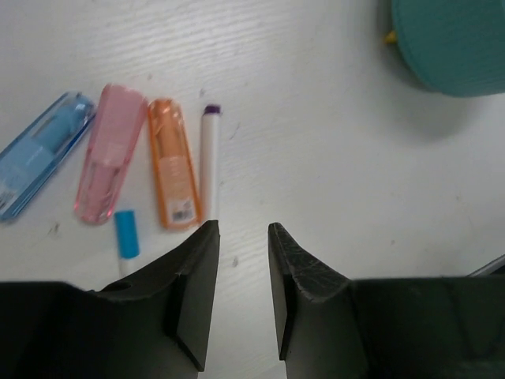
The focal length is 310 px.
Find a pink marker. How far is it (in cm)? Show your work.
Position in the image: (121, 112)
Edge pixels: (90, 223), (128, 88)
Apparent size = sqrt((128 - 90)**2 + (223 - 88)**2) = 140 px
Actual size ~ 8.6 cm
Distance from the camera = focal length * actual size / apparent size = 310 * 8.6 / 140 = 19.0 cm
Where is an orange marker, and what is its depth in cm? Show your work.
Position in the image: (174, 177)
Edge pixels: (165, 98), (182, 228)
Apparent size = sqrt((182 - 165)**2 + (228 - 98)**2) = 131 px
Actual size ~ 8.5 cm
Distance from the camera = focal length * actual size / apparent size = 310 * 8.5 / 131 = 20.1 cm
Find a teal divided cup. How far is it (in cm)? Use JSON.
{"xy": [451, 39], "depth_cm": 20.6}
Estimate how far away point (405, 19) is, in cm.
22.6
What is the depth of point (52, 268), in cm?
19.1
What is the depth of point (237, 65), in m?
0.218
